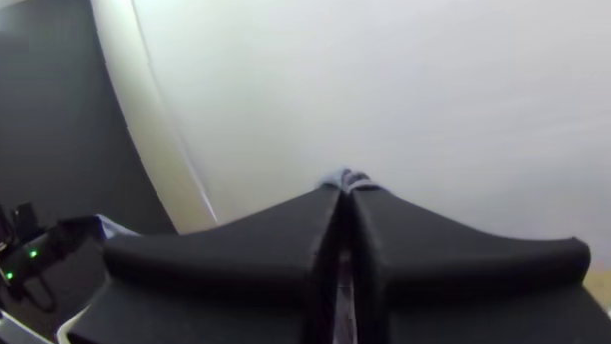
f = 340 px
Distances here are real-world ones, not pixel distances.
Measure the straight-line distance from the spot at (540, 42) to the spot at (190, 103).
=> 1.039 m
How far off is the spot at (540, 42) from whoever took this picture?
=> 0.415 m
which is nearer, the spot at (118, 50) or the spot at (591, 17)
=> The spot at (591, 17)
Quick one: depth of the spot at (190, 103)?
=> 1.117 m
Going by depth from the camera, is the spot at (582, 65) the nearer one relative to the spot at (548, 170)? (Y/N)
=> Y
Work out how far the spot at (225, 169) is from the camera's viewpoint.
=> 1.151 m
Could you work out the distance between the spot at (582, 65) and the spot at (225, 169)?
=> 1.048 m
